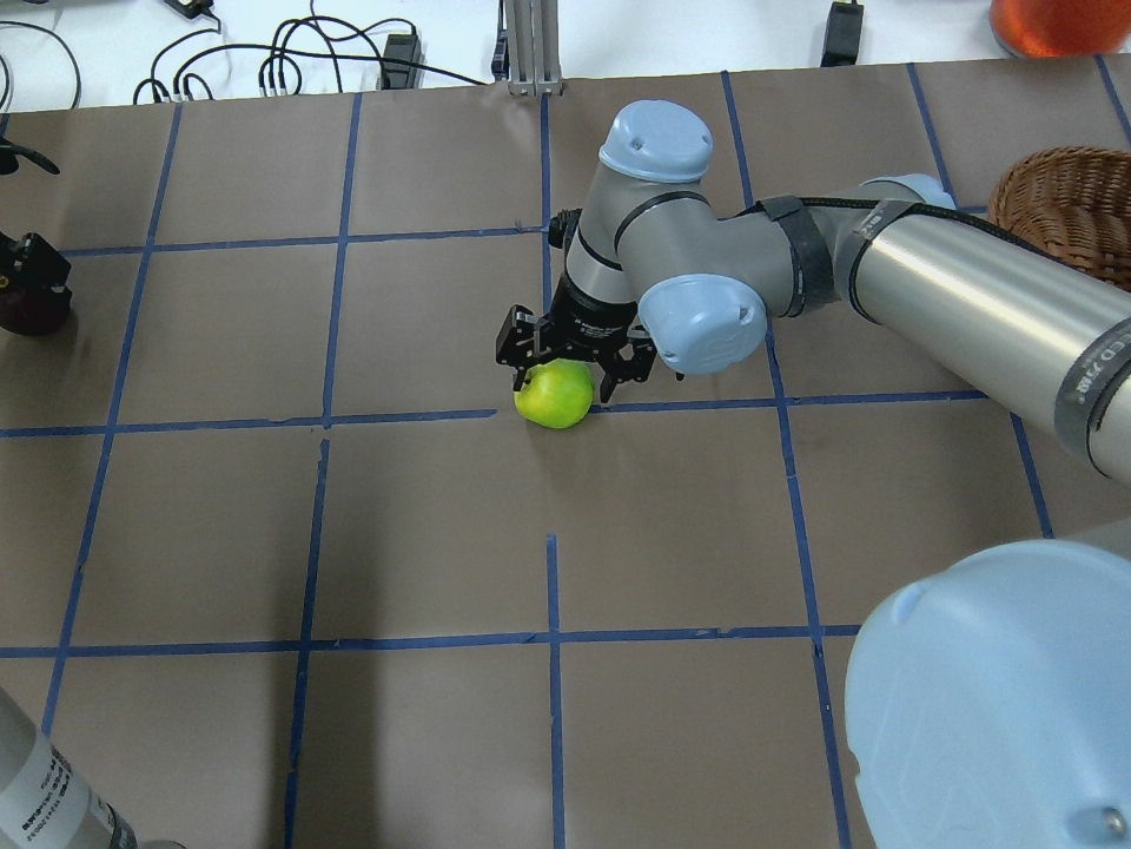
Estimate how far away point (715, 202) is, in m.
0.986
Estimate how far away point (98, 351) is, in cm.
94.7
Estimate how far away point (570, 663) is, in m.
0.773
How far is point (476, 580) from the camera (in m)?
0.810
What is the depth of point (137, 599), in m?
0.827
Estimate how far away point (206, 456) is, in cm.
88.6
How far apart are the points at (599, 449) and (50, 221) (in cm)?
75.2
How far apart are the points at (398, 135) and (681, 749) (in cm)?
79.3
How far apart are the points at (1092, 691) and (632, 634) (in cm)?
60.1
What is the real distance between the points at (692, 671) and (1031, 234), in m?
0.621
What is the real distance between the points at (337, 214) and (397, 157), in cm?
11.1
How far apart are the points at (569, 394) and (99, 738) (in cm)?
54.9
